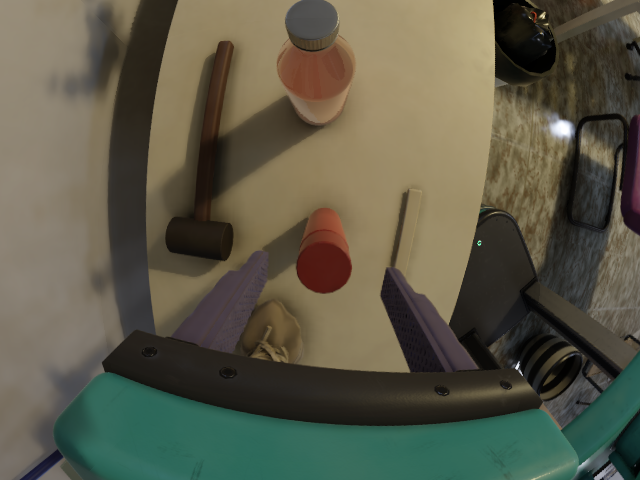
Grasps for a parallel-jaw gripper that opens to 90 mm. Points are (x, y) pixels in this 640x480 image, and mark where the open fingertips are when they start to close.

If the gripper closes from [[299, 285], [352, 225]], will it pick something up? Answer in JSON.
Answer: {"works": true}

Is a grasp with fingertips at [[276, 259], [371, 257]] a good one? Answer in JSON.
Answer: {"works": true}

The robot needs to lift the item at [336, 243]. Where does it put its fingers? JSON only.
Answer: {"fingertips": [[287, 255], [360, 256]]}

